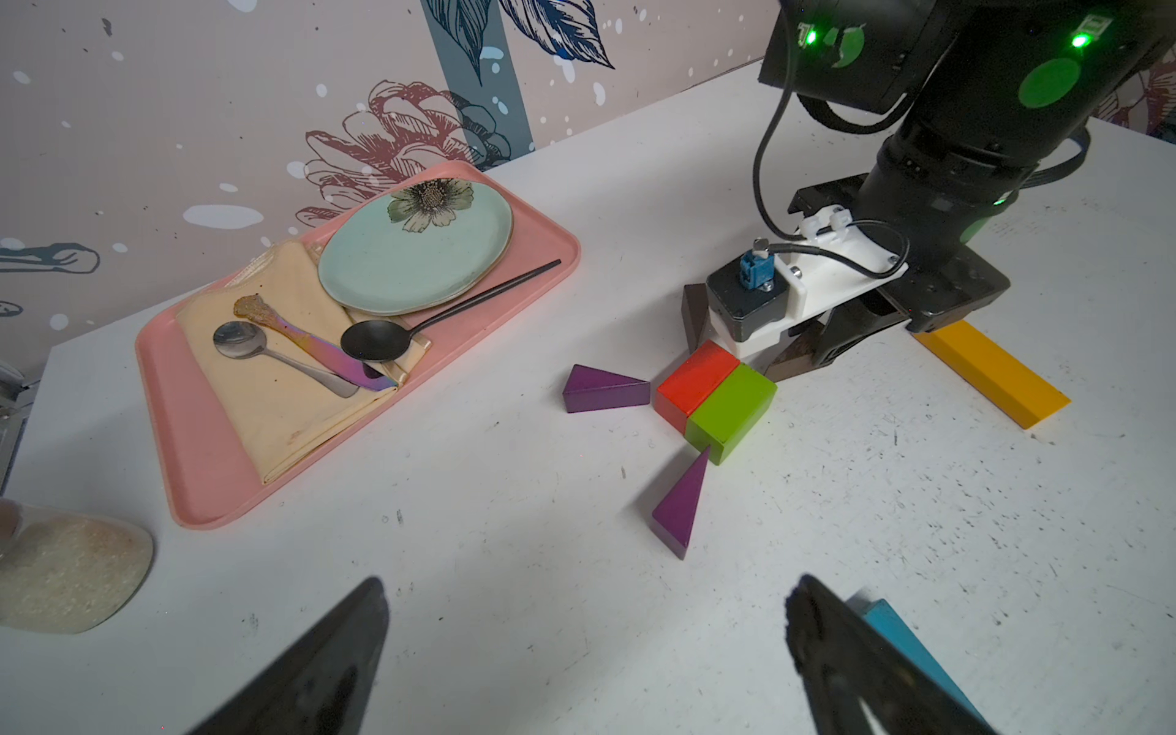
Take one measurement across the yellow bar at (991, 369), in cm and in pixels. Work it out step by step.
Physical span: about 3.2 cm
Endpoints: (977, 389), (1005, 351)
Apparent span = sqrt((1005 - 977)^2 + (389 - 351)^2) = 47 px
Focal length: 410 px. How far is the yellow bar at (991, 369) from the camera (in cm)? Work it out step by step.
Depth = focal length * physical span / apparent span = 410 * 3.2 / 47 = 27.9 cm
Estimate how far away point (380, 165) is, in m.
0.497
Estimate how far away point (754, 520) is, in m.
0.264
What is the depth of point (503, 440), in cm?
31.4
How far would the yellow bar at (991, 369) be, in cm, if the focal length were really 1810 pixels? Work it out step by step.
Depth = focal length * physical span / apparent span = 1810 * 3.2 / 47 = 123.2 cm
